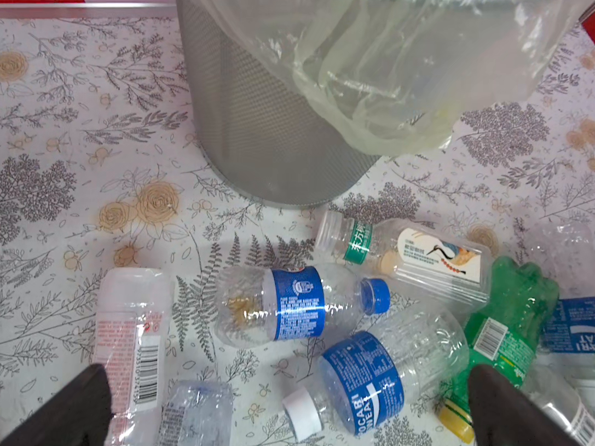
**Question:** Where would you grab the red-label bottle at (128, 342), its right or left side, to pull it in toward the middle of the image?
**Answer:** Right

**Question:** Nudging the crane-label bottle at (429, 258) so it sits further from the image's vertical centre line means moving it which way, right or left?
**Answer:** Right

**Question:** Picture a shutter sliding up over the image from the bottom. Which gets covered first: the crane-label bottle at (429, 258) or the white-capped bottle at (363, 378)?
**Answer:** The white-capped bottle

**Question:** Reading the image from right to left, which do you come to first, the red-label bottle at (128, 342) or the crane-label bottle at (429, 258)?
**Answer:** The crane-label bottle

